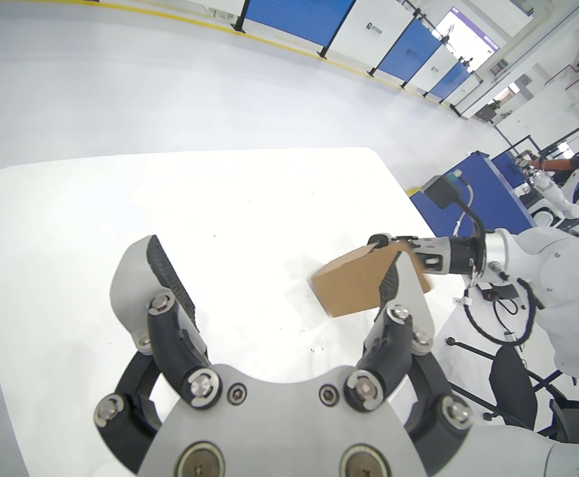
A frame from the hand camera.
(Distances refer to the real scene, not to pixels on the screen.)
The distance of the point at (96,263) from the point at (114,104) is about 146.7 cm.
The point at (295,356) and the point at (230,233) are 23.2 cm apart.
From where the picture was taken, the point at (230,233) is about 38.7 cm away.
